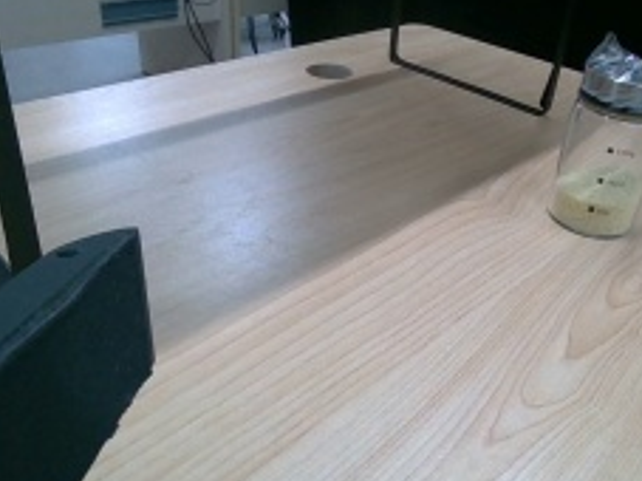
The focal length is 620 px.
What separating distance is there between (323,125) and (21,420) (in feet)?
1.903

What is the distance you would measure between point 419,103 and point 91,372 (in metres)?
0.664

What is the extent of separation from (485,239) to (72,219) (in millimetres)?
303

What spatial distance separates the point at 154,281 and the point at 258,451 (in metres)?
0.148

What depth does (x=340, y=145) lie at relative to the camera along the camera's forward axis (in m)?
0.590

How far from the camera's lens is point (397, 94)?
2.374ft

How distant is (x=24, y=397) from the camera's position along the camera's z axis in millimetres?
66

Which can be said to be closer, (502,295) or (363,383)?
(363,383)

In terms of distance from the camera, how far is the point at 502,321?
0.380m

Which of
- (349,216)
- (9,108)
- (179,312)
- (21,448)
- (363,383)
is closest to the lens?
(21,448)

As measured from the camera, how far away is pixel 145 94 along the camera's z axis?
2.221ft

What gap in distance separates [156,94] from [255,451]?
48.4 centimetres

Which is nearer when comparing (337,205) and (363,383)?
(363,383)

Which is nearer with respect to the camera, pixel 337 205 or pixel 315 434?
pixel 315 434

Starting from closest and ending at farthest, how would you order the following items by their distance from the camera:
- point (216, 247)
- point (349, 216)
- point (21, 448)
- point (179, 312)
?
point (21, 448) → point (179, 312) → point (216, 247) → point (349, 216)

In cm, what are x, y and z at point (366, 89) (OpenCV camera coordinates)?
(5.5, -18.1, 73.0)

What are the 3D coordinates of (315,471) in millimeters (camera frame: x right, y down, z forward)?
(-2, 105, 286)

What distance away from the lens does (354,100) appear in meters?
0.697

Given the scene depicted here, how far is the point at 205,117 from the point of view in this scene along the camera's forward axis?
0.630m

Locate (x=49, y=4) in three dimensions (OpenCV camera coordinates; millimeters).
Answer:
(-687, -601, 1593)

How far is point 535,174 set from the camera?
0.559 meters

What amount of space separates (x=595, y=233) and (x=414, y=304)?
0.181m

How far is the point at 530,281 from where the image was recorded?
1.364 feet
